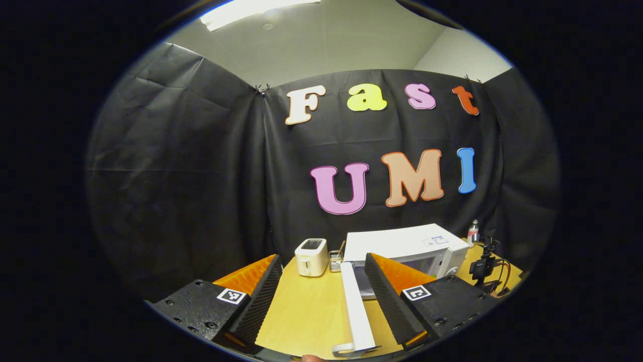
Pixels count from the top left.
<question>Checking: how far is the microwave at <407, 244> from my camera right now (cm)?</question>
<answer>43.7 centimeters.</answer>
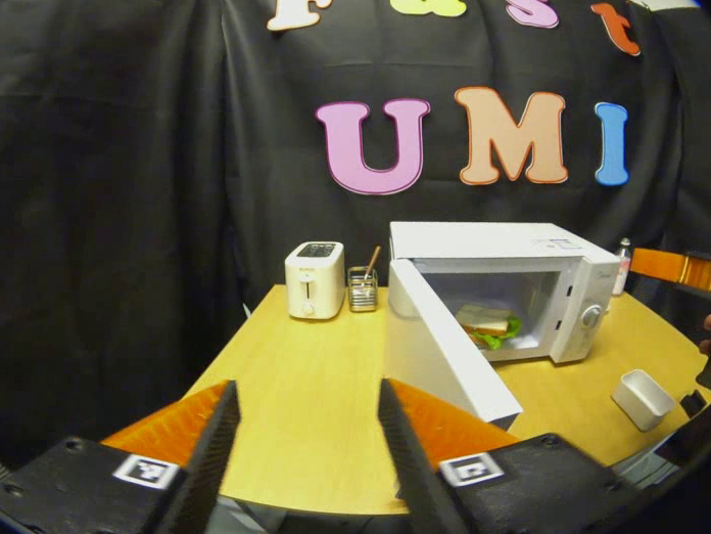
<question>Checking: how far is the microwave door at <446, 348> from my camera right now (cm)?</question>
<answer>26.4 centimeters.</answer>
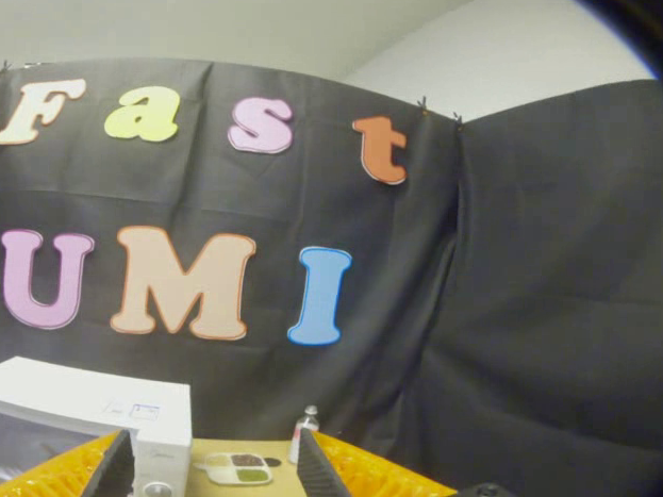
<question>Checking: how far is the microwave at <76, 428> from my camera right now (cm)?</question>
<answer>33.3 centimeters.</answer>
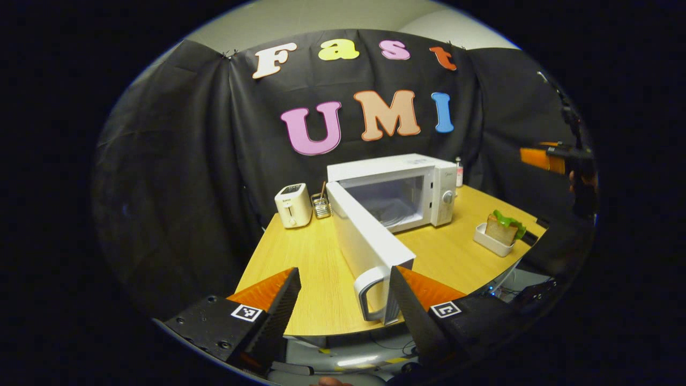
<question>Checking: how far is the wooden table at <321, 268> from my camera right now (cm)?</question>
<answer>45.0 centimeters.</answer>
